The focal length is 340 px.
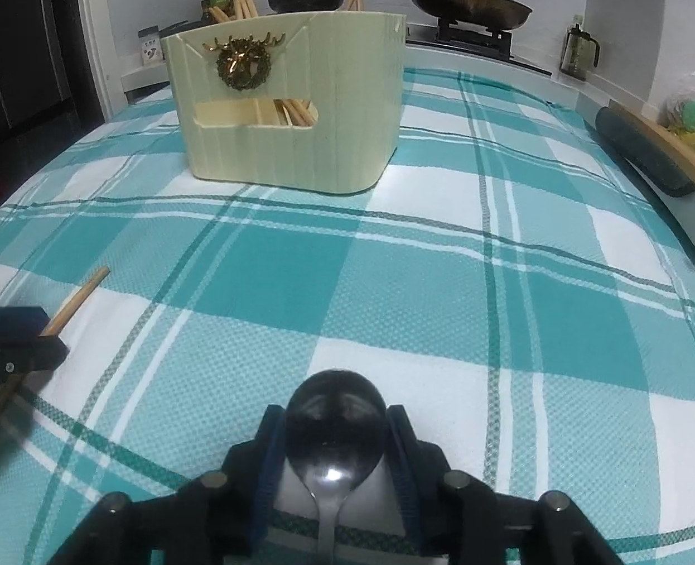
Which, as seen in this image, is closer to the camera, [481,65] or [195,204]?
[195,204]

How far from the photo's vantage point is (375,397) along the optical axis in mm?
108

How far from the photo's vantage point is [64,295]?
0.541ft

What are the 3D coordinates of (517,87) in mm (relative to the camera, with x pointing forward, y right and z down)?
(513, 319, -375)

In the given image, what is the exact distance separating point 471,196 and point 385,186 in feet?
0.20

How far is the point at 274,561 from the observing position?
82 mm

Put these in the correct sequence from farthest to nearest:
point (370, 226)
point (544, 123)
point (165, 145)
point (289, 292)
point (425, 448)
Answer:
point (544, 123) → point (165, 145) → point (370, 226) → point (289, 292) → point (425, 448)

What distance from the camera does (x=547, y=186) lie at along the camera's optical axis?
255mm

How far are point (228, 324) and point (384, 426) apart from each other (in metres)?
0.09

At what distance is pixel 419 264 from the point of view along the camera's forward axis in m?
0.18

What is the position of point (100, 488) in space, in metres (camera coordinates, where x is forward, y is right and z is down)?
(0.090, -0.098, 0.078)

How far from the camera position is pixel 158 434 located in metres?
0.11

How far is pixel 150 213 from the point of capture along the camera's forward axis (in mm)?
220

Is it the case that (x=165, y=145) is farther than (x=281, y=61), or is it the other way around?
(x=165, y=145)

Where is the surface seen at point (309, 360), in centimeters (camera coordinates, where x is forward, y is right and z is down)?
(13.8, -1.6, 3.2)

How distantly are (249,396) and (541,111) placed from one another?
0.60 meters

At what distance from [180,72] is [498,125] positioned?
0.35 metres

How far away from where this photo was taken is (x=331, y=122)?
19.2 cm

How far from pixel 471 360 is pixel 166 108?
556 mm

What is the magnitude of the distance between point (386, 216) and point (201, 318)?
12.4 cm

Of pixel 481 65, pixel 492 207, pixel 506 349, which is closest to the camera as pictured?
pixel 506 349

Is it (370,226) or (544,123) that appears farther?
(544,123)

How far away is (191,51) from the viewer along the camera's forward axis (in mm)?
172
